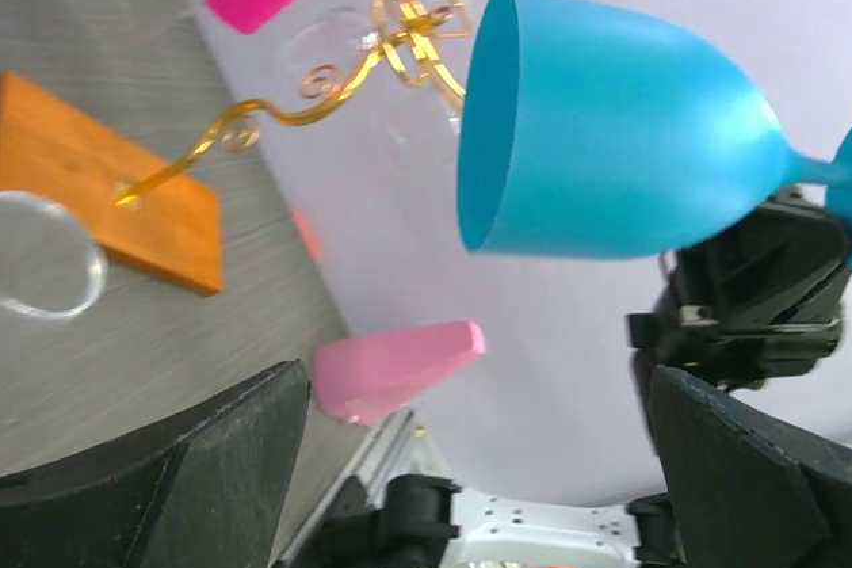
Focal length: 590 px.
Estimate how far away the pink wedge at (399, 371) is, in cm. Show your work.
Physical size ≈ 9.6 cm
Edge pixels: (392, 330), (405, 404)
Size in the image = √((405 − 392)² + (404 − 330)²) = 75 px
Depth = focal length × physical size ÷ size in the image = 590 × 9.6 ÷ 75 = 75.5 cm
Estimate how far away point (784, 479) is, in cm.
8.0
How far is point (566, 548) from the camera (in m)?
0.567
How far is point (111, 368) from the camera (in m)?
0.461
